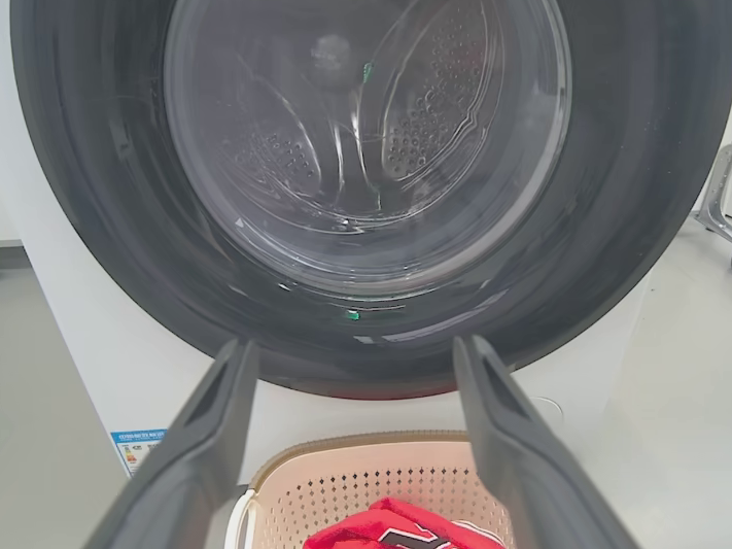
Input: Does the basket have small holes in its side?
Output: Yes, it does
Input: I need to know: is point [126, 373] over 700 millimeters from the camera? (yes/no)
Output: no
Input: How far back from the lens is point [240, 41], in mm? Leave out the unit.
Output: 386
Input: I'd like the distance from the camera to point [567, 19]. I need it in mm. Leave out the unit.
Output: 349
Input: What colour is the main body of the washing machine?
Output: White
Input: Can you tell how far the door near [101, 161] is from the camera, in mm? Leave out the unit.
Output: 356
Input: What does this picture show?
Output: A gripper's two fingers are in front of a white front-loading washing machine with a round dark-rimmed door, above a basket holding red fabric.
